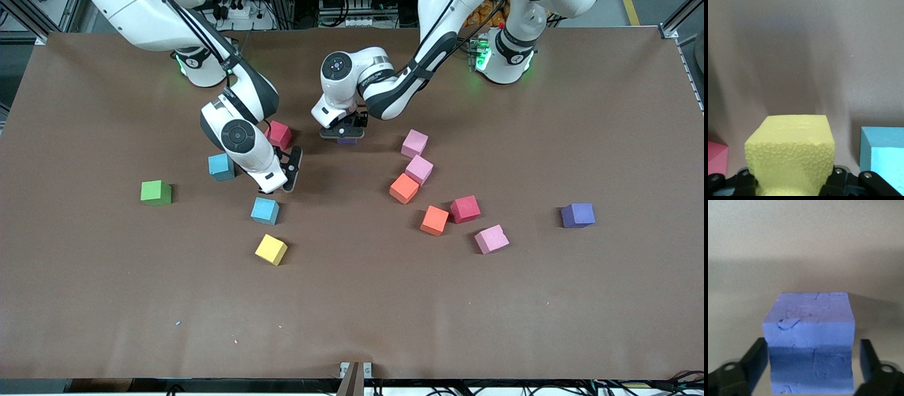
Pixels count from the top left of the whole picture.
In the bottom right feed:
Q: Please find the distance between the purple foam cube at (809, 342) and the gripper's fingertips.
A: approximately 4.2 cm
